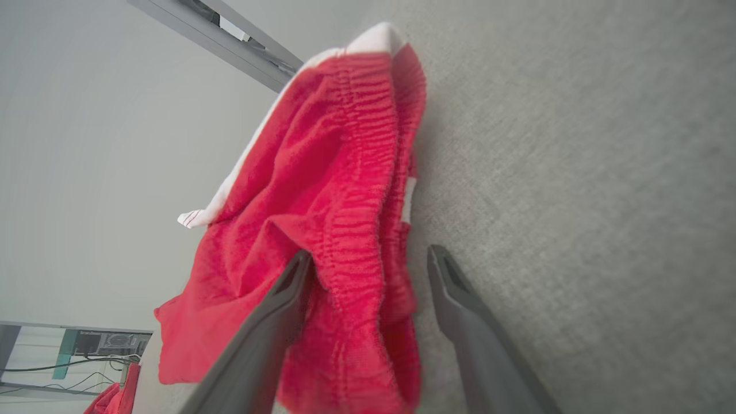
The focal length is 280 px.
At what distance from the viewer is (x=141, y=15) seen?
1.264 feet

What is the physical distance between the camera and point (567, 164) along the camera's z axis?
0.077 m

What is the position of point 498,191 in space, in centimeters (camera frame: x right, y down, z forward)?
(4.1, -1.2, 8.9)

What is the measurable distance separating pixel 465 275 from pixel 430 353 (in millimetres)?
27

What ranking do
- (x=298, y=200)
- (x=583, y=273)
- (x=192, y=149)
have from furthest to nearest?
(x=192, y=149) → (x=298, y=200) → (x=583, y=273)

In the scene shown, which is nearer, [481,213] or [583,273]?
[583,273]

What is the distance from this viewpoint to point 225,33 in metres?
0.433

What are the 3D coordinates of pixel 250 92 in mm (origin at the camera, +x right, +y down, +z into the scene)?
(-210, -244, 502)

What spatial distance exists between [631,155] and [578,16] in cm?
5.4

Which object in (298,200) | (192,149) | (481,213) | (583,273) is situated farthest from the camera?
(192,149)

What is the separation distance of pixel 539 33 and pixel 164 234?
2.663ft

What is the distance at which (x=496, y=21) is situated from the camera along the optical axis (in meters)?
0.112

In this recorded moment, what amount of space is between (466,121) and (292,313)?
0.091 metres

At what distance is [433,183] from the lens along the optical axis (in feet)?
0.355

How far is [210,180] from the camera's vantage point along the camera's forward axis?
0.609 meters

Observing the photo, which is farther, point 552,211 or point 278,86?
point 278,86

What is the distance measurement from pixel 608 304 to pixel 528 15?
103mm

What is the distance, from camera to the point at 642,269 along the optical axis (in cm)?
5.9

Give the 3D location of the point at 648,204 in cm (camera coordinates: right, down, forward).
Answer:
(6.3, -0.6, 6.2)

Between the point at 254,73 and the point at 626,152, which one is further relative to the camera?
the point at 254,73

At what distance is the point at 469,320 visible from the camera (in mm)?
69

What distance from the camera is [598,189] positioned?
0.069m

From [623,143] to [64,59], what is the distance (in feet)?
2.134
